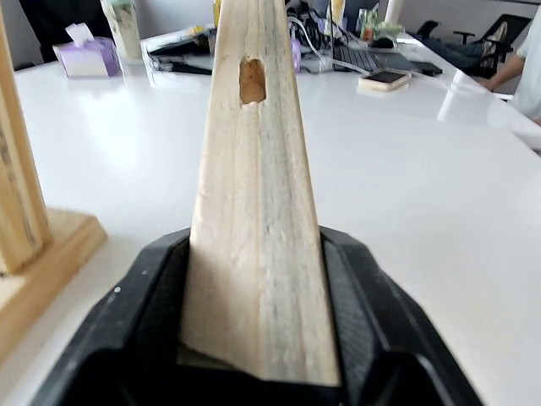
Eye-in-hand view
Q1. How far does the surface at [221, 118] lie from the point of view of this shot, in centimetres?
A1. Approx. 10.3 cm.

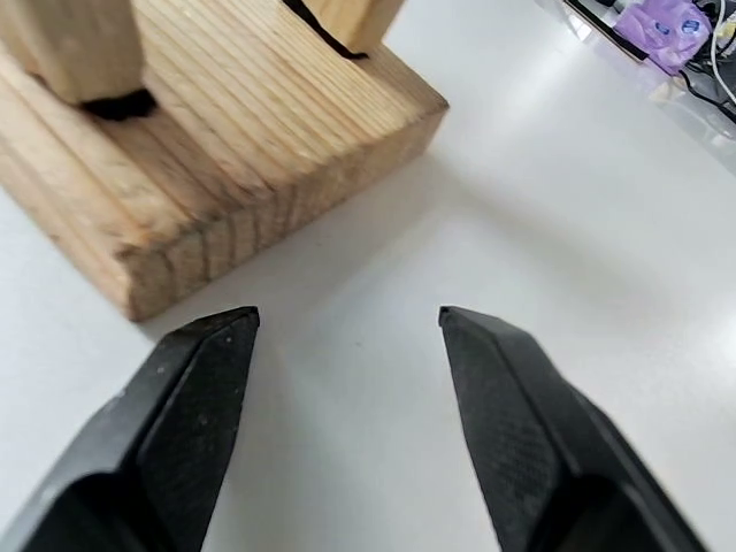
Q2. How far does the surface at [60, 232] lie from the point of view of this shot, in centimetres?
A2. Approx. 8.2 cm.

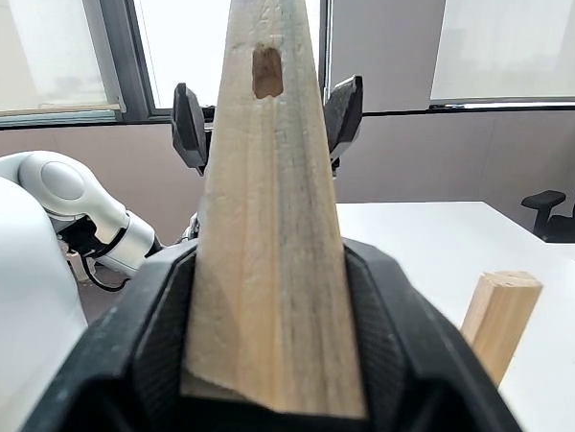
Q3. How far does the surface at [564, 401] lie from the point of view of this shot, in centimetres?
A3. Approx. 34.0 cm.

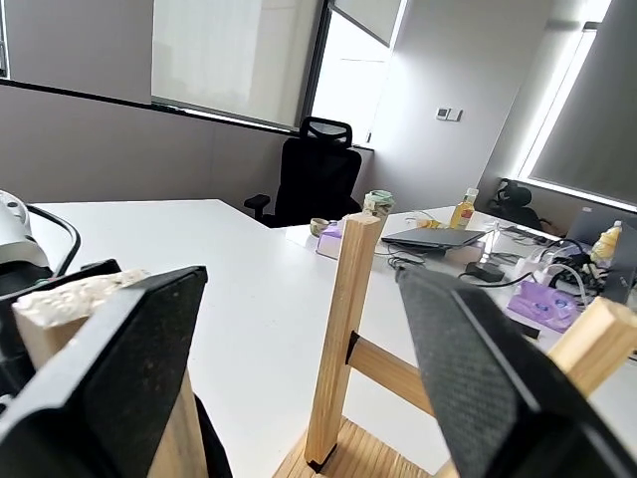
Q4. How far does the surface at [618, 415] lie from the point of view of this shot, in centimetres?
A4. Approx. 41.7 cm.

